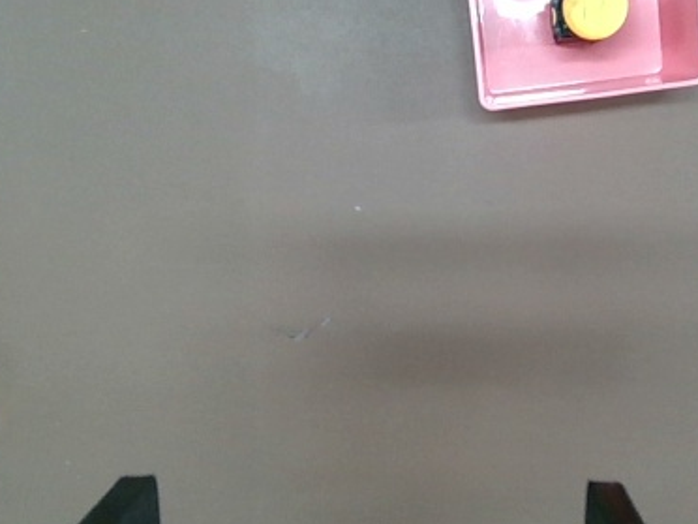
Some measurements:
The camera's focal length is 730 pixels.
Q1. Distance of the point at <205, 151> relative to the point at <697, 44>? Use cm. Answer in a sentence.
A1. The 3D distance between the point at <697, 44> and the point at <205, 151> comes to 35.1cm.

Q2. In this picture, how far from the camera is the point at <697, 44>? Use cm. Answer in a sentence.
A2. The distance from the camera to the point at <697, 44> is 43.5cm.

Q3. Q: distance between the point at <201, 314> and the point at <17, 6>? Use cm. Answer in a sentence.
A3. The estimated distance from the point at <17, 6> to the point at <201, 314> is 26.2cm.

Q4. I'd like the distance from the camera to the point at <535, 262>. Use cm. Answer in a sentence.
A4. The depth of the point at <535, 262> is 53.6cm.

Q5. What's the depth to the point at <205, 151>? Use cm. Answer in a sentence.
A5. The point at <205, 151> sits 55.2cm from the camera.

